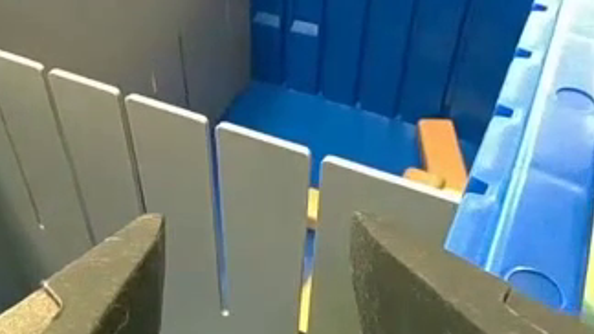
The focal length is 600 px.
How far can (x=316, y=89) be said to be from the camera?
42.9 centimetres

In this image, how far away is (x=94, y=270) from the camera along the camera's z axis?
76 mm

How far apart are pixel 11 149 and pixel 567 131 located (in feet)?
0.614

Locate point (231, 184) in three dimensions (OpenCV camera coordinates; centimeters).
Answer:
(-1.9, 0.5, 17.2)

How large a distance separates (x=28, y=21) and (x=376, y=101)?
0.244 meters

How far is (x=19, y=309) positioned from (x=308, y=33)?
365mm

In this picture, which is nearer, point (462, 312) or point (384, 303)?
point (462, 312)

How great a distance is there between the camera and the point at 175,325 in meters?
0.237

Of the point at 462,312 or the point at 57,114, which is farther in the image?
the point at 57,114

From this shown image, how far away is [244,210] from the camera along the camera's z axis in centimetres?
17.6

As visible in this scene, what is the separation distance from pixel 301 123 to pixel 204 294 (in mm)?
215

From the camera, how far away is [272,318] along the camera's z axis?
0.203m

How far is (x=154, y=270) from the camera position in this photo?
0.090 m

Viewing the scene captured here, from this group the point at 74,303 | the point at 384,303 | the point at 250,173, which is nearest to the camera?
the point at 74,303

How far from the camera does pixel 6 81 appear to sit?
0.632 feet

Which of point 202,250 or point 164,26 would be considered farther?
point 164,26

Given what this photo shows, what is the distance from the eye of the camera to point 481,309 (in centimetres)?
7.5

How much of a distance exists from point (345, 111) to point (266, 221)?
25.4 centimetres

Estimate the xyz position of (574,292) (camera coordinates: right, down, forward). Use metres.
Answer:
(0.042, 0.019, 0.099)

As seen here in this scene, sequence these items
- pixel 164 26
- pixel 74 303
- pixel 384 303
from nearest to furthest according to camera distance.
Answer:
pixel 74 303 < pixel 384 303 < pixel 164 26

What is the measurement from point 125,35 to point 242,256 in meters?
0.162

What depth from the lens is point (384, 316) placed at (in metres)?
0.096

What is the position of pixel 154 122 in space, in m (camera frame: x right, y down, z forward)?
(-0.042, -0.013, 0.169)
